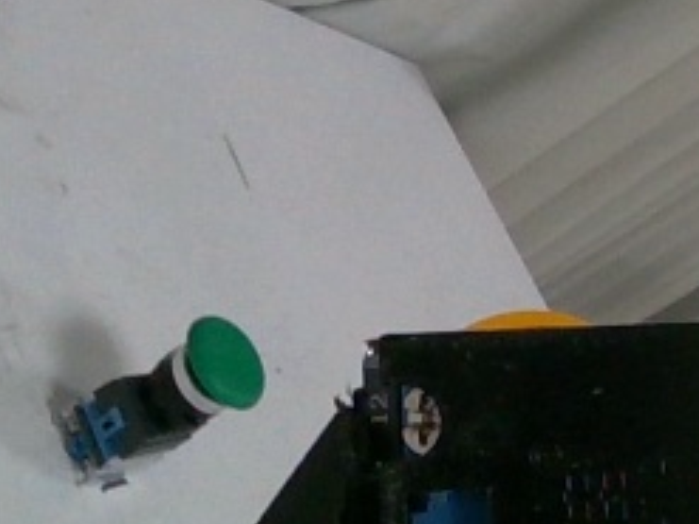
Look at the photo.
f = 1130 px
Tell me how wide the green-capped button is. 0.040 m.
